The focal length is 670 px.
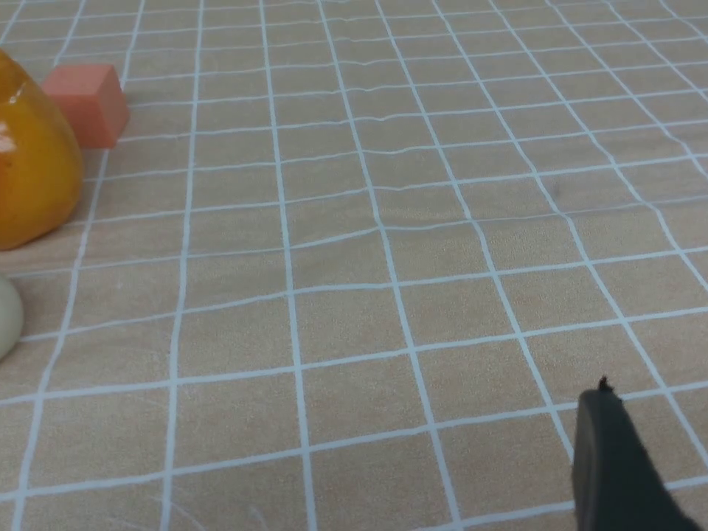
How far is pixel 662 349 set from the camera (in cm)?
26.6

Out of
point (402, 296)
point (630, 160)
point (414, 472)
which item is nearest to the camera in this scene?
point (414, 472)

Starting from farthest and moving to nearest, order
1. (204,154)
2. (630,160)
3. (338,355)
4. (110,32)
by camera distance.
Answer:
(110,32)
(204,154)
(630,160)
(338,355)

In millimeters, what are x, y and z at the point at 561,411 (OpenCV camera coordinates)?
(78, 55, 245)

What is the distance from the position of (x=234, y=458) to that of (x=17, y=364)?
0.344 ft

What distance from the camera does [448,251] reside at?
1.057 feet

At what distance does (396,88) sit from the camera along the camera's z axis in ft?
1.507

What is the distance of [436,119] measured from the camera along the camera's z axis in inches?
16.69

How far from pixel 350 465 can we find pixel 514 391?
69 mm

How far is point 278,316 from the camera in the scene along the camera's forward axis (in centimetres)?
29.4

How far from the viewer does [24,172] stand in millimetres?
313

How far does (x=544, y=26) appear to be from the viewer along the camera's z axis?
530 mm

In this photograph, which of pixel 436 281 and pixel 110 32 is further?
pixel 110 32

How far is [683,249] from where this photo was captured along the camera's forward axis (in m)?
0.314

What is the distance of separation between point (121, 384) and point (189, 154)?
173 mm

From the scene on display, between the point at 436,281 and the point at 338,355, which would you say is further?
the point at 436,281

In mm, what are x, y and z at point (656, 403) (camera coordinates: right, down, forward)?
(115, 52, 246)

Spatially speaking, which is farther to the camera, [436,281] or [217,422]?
[436,281]

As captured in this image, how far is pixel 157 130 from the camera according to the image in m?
0.426

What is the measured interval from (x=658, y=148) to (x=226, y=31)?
1.123ft

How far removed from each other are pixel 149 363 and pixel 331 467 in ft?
0.299

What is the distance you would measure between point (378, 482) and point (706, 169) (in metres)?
0.266

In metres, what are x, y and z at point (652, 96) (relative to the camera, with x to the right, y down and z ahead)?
(0.198, -0.113, 0.435)
